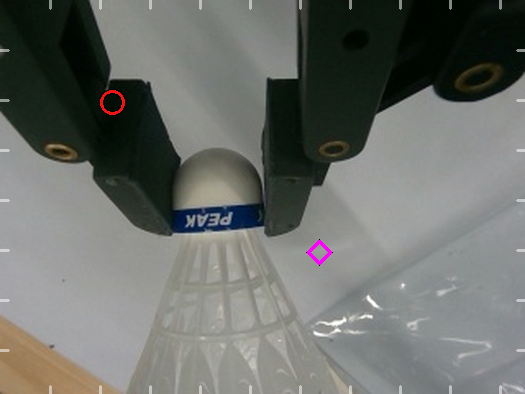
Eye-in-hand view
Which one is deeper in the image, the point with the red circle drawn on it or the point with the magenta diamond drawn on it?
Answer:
The point with the magenta diamond drawn on it.
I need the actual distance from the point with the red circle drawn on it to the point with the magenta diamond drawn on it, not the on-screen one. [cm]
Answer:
Roughly 13.9 cm.
